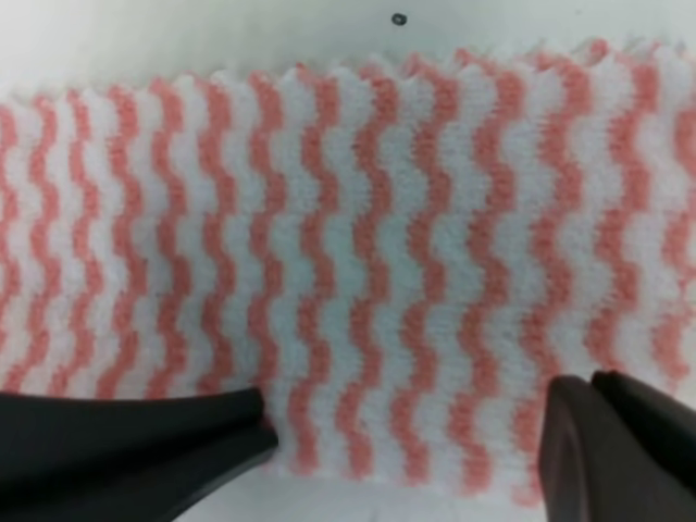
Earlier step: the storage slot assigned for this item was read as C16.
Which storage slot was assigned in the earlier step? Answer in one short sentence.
The assigned storage slot was C16.

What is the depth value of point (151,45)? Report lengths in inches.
7.5

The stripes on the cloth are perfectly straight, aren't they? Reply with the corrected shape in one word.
Wavy

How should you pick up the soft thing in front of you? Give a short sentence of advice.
Pinch a fold or an edge of the fabric gently and lift it slowly so it doesn't slip.

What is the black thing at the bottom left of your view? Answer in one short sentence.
It looks like one of my gripper's fingers.

